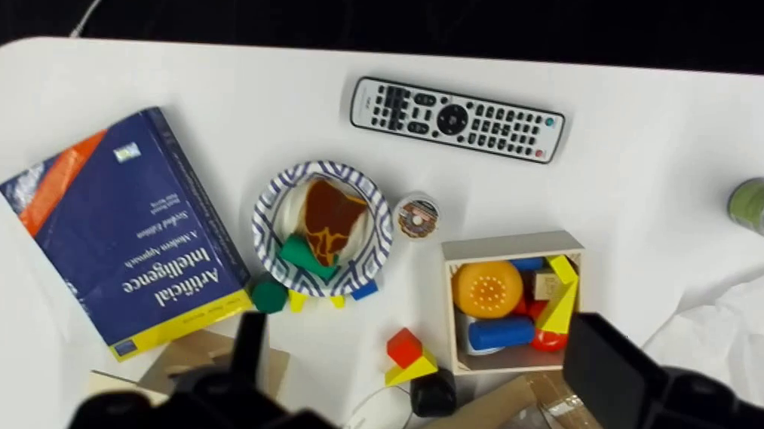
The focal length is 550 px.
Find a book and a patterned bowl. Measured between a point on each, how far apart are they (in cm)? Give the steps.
Book: pixel (110, 204), depth ≈ 59.3 cm
Patterned bowl: pixel (354, 274), depth ≈ 60.0 cm
Difference across the image ≈ 27.3 cm
Depth difference = 60.0 - 59.3 = 0.7 cm
Straight-line distance = √(difference across the image² + depth difference²) = √(27.3² + 0.7²) = 27.3 cm
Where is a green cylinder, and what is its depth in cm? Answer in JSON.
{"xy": [760, 197], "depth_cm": 51.4}
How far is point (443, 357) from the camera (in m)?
0.66
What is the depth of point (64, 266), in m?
0.61
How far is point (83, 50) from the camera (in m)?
0.59
